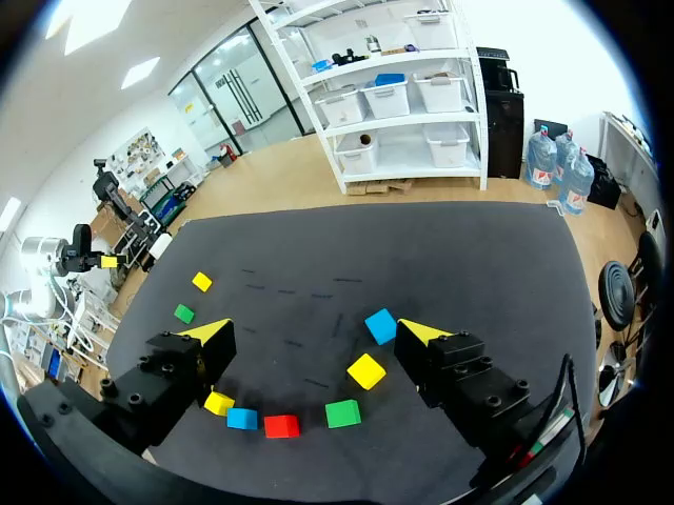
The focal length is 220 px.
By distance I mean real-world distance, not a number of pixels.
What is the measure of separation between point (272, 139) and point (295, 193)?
202.6 cm

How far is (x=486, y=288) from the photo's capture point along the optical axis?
240 mm

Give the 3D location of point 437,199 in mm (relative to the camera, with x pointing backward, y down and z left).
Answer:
(-1378, -318, -800)

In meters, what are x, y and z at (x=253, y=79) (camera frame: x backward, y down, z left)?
(-2.638, -2.585, 1.072)

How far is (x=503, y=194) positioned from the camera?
3.778ft

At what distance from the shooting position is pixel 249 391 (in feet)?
0.866

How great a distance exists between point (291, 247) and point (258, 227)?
0.147 metres

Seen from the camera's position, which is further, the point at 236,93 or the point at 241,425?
the point at 236,93

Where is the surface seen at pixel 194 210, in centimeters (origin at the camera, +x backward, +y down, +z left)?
(-302.3, -53.0, 197.9)

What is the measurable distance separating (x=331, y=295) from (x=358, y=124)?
1.289 metres

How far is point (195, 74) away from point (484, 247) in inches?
176.80

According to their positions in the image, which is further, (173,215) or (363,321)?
(173,215)

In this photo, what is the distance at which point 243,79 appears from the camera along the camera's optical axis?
2.652 metres

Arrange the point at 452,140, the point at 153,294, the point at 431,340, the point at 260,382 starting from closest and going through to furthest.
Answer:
1. the point at 431,340
2. the point at 260,382
3. the point at 153,294
4. the point at 452,140

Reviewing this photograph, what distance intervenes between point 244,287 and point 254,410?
0.242m

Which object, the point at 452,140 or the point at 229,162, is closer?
the point at 452,140

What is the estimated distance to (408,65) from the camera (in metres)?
1.120

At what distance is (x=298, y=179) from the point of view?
231.0 cm

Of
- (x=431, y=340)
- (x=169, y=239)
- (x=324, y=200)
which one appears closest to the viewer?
(x=431, y=340)

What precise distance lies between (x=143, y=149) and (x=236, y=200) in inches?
94.21

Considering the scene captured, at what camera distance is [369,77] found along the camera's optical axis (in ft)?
4.273

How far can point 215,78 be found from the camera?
8.656 feet

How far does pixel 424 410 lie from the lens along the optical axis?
0.177 meters
